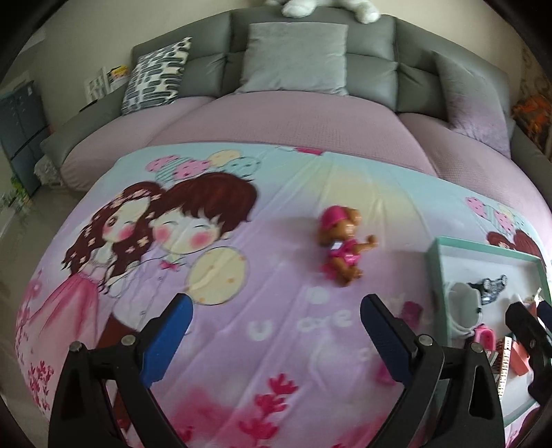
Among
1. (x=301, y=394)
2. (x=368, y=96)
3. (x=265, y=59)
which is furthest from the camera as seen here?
(x=368, y=96)

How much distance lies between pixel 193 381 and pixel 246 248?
142 mm

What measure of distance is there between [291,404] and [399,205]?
0.869ft

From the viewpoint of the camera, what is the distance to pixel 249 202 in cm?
26.0

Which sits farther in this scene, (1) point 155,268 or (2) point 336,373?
(1) point 155,268

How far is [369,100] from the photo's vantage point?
2.200 feet

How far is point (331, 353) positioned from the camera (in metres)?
0.153

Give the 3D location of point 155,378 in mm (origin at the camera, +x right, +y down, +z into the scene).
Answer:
(-48, 56, 60)

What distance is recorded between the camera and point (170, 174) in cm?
31.4

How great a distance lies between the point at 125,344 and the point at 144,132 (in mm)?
747

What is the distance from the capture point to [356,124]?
1.450 ft

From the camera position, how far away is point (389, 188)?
0.272 metres

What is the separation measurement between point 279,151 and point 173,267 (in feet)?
0.838

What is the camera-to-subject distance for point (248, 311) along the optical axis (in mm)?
181

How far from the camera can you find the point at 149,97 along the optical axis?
2.303ft

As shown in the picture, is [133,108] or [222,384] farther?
[133,108]

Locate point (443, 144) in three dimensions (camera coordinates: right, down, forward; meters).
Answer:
(0.487, -0.268, 0.421)

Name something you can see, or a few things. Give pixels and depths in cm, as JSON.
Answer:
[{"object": "cartoon-print sheet", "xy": [276, 338], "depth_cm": 16.4}]
